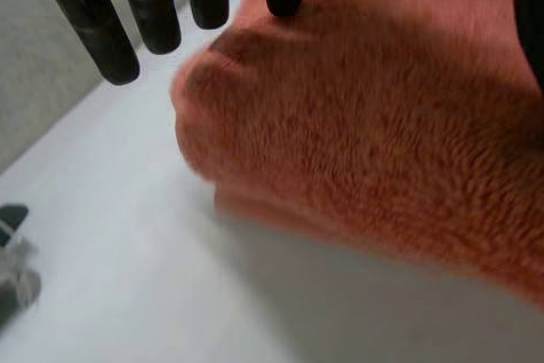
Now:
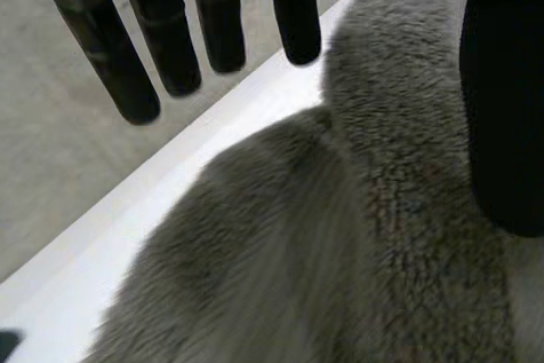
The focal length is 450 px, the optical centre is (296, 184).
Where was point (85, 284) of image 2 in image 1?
[74, 170]
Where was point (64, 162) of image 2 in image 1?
[54, 55]
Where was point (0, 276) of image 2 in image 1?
[10, 158]
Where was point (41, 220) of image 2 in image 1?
[39, 109]
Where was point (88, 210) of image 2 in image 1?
[80, 100]
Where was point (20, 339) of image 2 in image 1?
[26, 212]
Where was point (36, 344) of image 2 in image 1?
[38, 215]
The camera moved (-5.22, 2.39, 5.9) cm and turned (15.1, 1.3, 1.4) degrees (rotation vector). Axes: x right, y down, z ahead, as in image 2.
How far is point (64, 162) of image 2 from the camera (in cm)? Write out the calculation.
Match in image 1: (54, 55)
Lens distortion: small
Without the rotation = (54, 55) rotated by (-15.1, -1.3, -1.4) degrees = (48, 182)
Disparity in y = 182 - 162 = 20 px
Pixels from centre = 182 - 184 = -2 px
Depth = (focal length * move down - pixels from centre * move ahead) / disparity = (450 * 2.39 - (-2) * 5.9) / 20 = (1075.5 - (-11.8)) / 20 = 1087.3 / 20 = 54.4 cm
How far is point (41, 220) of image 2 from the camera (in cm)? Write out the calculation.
Match in image 1: (39, 109)
Lens distortion: small
Without the rotation = (39, 109) rotated by (-15.1, -1.3, -1.4) degrees = (27, 235)
Disparity in y = 235 - 220 = 15 px
Pixels from centre = 235 - 184 = 51 px
Depth = (focal length * move down - pixels from centre * move ahead) / disparity = (450 * 2.39 - 51 * 5.9) / 15 = (1075.5 - 300.9) / 15 = 774.6 / 15 = 51.6 cm
